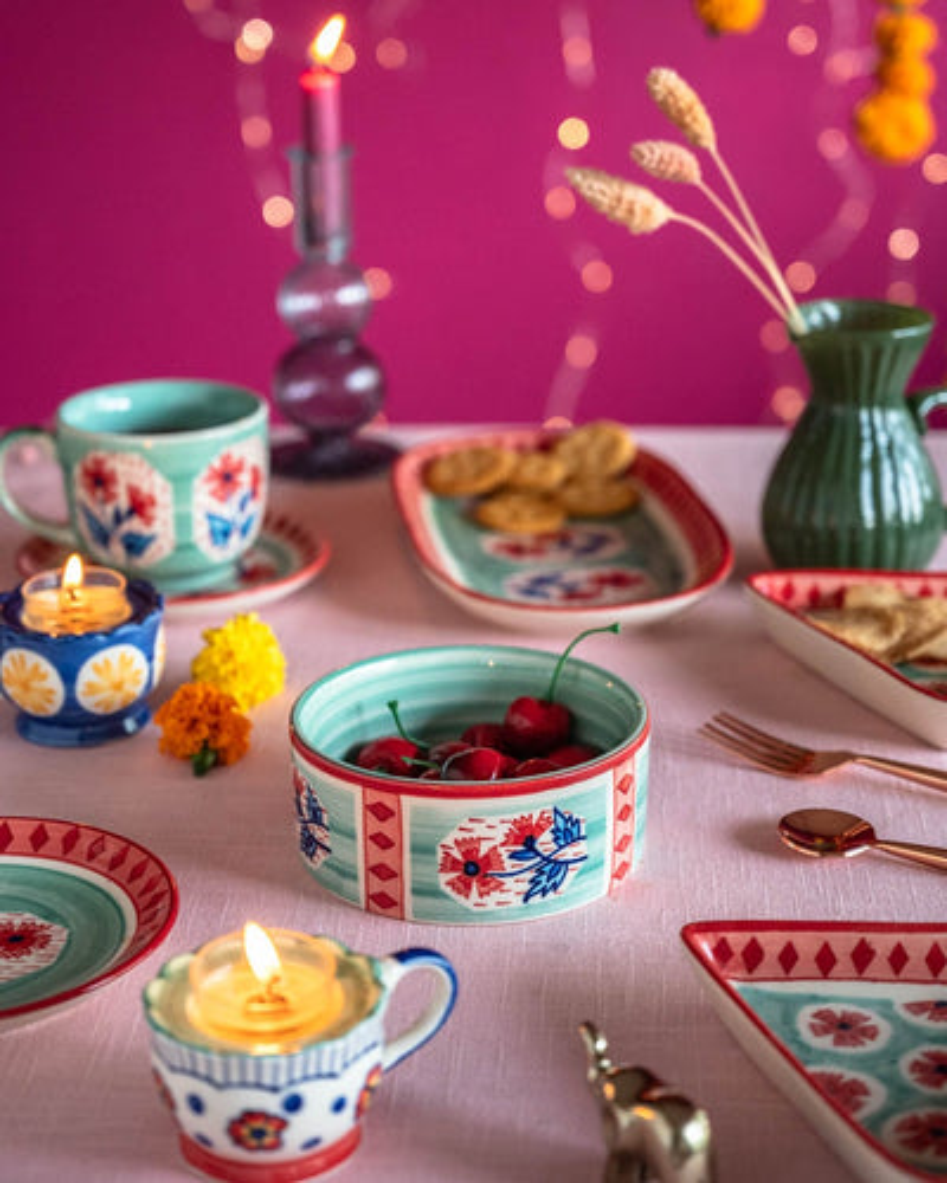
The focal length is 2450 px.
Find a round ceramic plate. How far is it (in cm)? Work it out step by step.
Location: (249, 583)
Edge pixels: (22, 573), (327, 561)
Apparent span = √((327 − 22)² + (573 − 561)²) = 305 px
Real span ≈ 12.6 cm
Depth = focal length × real span ÷ apparent span = 2450 × 12.6 ÷ 305 = 101.2 cm
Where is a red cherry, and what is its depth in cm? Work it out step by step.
Location: (543, 713)
Edge pixels: (517, 753), (607, 625)
Apparent span = √((607 − 517)² + (753 − 625)²) = 156 px
Real span ≈ 5.1 cm
Depth = focal length × real span ÷ apparent span = 2450 × 5.1 ÷ 156 = 80.1 cm
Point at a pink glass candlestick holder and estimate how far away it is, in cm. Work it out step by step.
Location: (327, 334)
Edge pixels: (320, 154), (332, 476)
Apparent span = √((332 − 320)² + (476 − 154)²) = 322 px
Real span ≈ 14.7 cm
Depth = focal length × real span ÷ apparent span = 2450 × 14.7 ÷ 322 = 111.8 cm
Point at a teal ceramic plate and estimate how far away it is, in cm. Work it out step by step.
Location: (569, 557)
Edge pixels: (408, 533), (730, 566)
Apparent span = √((730 − 408)² + (566 − 533)²) = 324 px
Real span ≈ 13.3 cm
Depth = focal length × real span ÷ apparent span = 2450 × 13.3 ÷ 324 = 100.6 cm
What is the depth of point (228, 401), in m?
1.010
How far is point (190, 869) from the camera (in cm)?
77.1
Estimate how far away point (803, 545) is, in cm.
96.3
